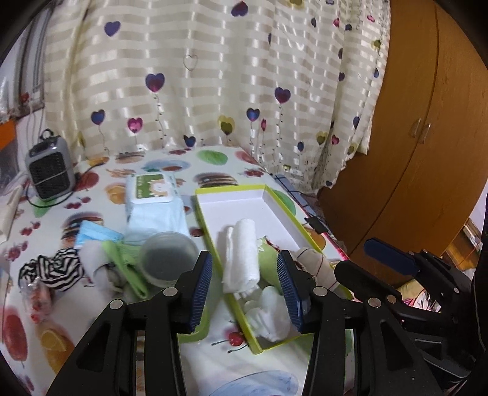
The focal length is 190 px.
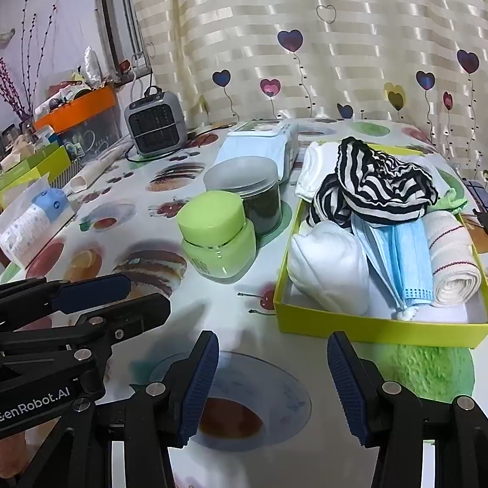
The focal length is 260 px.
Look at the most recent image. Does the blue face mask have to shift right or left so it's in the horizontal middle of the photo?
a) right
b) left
b
